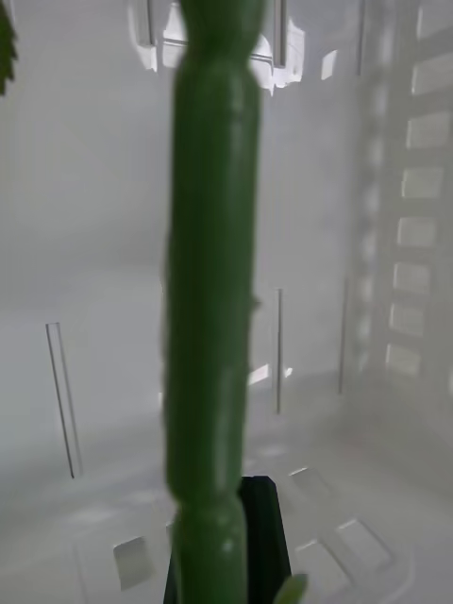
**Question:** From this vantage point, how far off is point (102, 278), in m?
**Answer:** I'd say 0.152m.

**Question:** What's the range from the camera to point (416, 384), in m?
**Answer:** Roughly 0.212m from the viewpoint.

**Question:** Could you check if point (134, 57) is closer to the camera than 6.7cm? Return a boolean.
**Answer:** false

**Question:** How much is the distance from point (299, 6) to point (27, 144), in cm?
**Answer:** 13.3cm

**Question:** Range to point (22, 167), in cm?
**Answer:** Its depth is about 13.2cm.

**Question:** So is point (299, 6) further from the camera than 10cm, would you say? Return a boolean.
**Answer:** true

